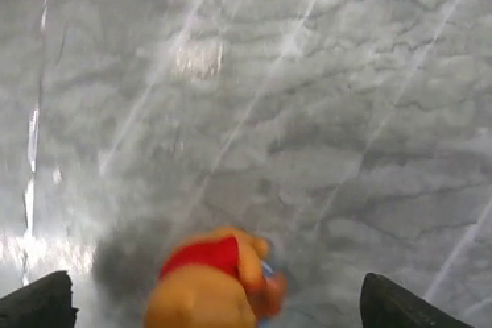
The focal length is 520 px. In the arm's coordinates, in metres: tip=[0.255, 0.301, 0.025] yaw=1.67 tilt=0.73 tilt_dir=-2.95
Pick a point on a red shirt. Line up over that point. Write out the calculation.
Red shirt: pixel (203, 256)
Going straight down, the gripper lands at: (215, 286)
Gap right in the picture ≈ -0.002 m
Gap up in the picture ≈ 0.012 m
Picture right, in the arm's axes = (cos(yaw), sin(yaw)) = (cos(1.67), sin(1.67)) = (-0.099, 0.995)
Picture up, in the arm's axes = (-sin(yaw), cos(yaw)) = (-0.995, -0.099)
Move = gap right * picture right + gap up * picture up = -0.002 * (-0.099, 0.995) + 0.012 * (-0.995, -0.099) = (-0.012, -0.003) m
Target = tip + move = (0.255, 0.301) + (-0.012, -0.003) = (0.243, 0.298) m
Distance to move = sqrt((-0.012)^2 + (-0.003)^2) = 0.012 m
Already lined up (within 0.02 m)? 0.012 < 0.02, so yes
